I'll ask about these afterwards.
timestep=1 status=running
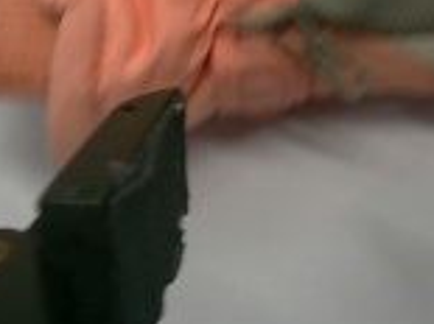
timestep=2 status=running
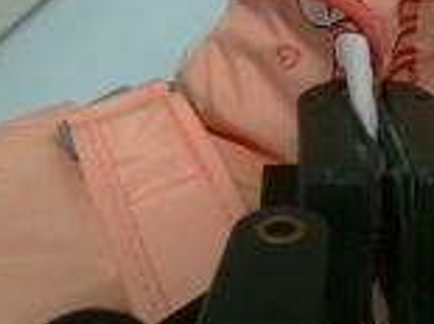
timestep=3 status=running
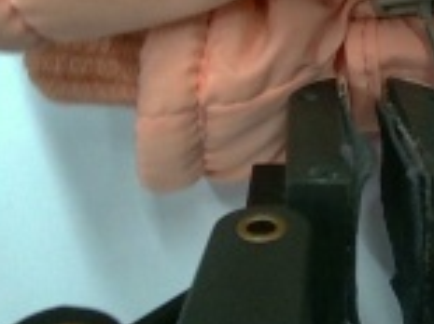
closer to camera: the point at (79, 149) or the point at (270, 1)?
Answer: the point at (270, 1)
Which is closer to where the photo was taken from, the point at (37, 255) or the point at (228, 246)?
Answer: the point at (228, 246)
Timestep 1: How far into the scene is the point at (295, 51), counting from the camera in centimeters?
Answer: 14.4 cm
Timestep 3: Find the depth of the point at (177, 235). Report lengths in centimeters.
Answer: 14.1 cm
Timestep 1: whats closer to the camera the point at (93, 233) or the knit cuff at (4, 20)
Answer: the point at (93, 233)
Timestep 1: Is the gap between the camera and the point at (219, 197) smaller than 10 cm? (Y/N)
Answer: N
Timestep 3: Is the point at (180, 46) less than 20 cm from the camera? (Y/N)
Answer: Y
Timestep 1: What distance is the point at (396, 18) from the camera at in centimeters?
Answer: 13.3 cm
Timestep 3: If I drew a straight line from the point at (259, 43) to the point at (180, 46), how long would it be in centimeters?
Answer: 1.2 cm
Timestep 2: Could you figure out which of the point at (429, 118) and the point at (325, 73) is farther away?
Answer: the point at (325, 73)
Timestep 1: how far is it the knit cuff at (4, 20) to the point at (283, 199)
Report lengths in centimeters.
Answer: 8.1 cm
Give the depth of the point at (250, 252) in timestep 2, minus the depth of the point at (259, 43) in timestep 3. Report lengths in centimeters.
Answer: -2.8 cm
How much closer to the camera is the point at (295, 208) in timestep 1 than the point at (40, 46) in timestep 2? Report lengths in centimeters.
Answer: 6.4 cm
